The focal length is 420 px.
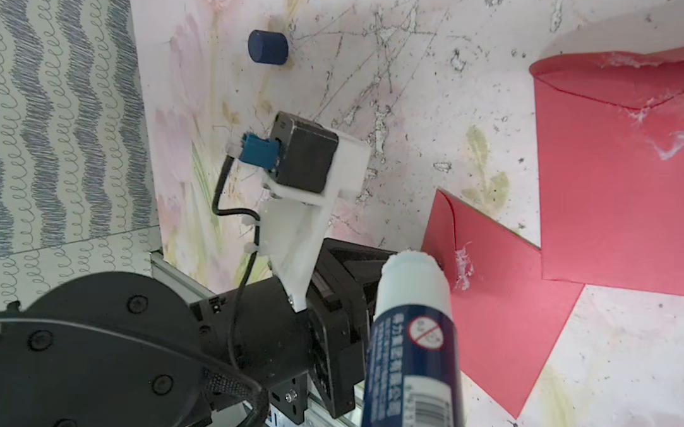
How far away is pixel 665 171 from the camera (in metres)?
0.18

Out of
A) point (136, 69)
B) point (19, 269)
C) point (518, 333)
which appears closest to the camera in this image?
point (518, 333)

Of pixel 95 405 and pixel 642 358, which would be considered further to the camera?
pixel 642 358

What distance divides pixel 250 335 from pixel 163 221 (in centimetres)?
50.1

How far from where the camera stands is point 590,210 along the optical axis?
21.1 centimetres

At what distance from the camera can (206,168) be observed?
1.791 feet

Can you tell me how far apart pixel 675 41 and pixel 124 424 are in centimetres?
26.0

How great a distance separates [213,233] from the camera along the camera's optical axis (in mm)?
563

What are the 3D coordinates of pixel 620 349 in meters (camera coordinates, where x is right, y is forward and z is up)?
(0.153, 0.211, -0.069)

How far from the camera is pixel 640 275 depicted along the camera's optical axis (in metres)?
0.20

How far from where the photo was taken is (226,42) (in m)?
0.46

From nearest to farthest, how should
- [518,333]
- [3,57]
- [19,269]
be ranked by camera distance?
[518,333], [3,57], [19,269]

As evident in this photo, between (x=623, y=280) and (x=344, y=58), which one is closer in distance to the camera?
(x=623, y=280)

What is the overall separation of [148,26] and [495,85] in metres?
0.51

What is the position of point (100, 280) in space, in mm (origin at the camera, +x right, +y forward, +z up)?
(-82, 162, -22)

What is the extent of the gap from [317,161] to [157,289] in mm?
92

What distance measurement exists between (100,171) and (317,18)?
1.541ft

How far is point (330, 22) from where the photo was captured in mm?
340

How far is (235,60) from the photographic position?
0.45 metres

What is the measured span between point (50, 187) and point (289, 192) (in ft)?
1.83

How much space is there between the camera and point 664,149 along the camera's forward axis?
18.1cm

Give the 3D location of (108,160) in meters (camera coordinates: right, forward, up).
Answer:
(-0.332, 0.681, 0.072)

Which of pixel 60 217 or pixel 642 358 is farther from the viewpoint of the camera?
pixel 60 217
